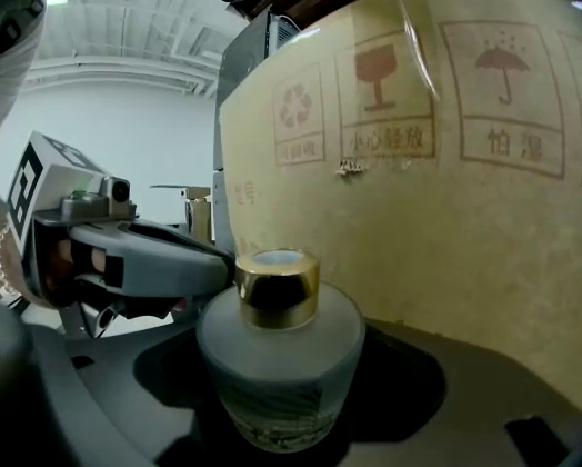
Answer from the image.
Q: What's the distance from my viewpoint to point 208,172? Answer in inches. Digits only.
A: 85.6
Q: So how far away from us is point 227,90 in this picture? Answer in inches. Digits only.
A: 27.5
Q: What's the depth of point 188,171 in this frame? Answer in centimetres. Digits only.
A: 197.9
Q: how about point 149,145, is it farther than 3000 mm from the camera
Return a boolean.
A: False
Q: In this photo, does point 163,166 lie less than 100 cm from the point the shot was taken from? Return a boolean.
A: False
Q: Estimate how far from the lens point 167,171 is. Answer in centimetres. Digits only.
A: 179.2
